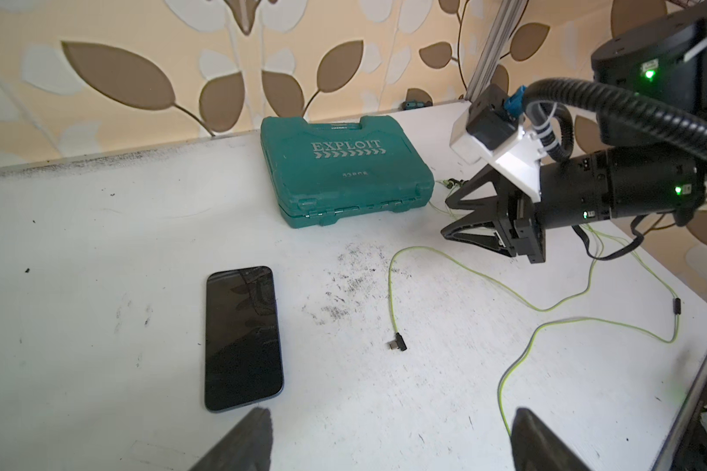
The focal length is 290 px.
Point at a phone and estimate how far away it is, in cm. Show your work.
Location: (244, 367)
Edges: (232, 270), (245, 404)
Apparent size = sqrt((245 - 232)^2 + (404 - 270)^2) = 135 px
Actual size ≈ 14.3 cm
Distance from the camera = focal length * actual size / apparent size = 290 * 14.3 / 135 = 30.7 cm
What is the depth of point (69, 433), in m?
0.243
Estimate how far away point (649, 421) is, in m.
0.373
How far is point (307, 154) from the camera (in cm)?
43.0
